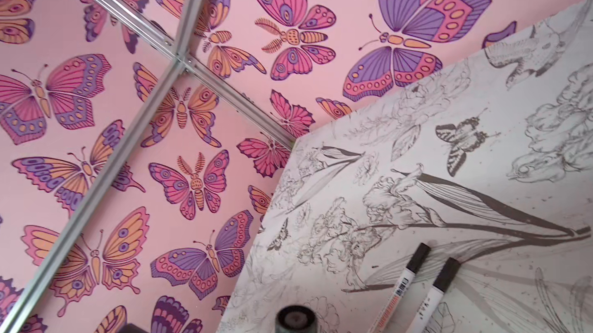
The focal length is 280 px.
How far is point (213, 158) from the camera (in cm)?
79.1
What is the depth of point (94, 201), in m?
0.627
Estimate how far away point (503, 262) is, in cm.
26.4
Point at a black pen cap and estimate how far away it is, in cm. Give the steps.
Pixel: (424, 249)
Edges: (410, 270), (426, 245)
Size in the image = √((426 - 410)² + (270 - 245)²) = 30 px
Physical size ≈ 3.4 cm
Depth = focal length · physical size / size in the image = 280 · 3.4 / 30 = 31.7 cm
